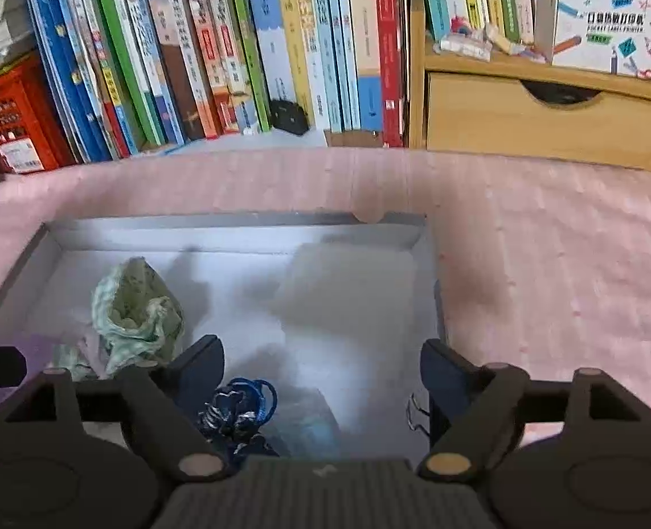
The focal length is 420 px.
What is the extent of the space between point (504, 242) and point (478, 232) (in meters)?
0.021

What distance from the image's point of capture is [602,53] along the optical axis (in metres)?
0.271

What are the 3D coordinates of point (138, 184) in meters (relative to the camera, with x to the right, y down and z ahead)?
(-0.180, -0.075, 0.375)

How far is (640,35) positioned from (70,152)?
1.942 feet

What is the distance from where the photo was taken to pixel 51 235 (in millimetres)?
301

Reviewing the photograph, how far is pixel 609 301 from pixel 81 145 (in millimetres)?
521

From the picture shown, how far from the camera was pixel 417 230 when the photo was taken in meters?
0.264

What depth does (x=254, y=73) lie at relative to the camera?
379mm

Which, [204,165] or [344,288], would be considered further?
[204,165]

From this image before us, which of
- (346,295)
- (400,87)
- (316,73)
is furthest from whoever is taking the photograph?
(316,73)

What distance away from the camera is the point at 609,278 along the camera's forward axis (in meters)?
0.249

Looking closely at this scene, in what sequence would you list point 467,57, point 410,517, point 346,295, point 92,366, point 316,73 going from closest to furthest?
point 410,517
point 92,366
point 346,295
point 467,57
point 316,73

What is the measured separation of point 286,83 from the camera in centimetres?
39.1

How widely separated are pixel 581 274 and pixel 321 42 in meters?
0.290

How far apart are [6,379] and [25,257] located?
6.56 inches

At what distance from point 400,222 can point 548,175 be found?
16.5cm

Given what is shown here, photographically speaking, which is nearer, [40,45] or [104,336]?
[104,336]

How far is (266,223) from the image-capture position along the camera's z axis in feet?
0.915

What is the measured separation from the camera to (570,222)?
286 mm

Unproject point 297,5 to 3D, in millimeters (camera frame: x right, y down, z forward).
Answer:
(-26, -231, 329)

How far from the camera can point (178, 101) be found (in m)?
0.396

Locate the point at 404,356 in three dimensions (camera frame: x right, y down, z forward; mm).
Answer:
(43, 51, 228)
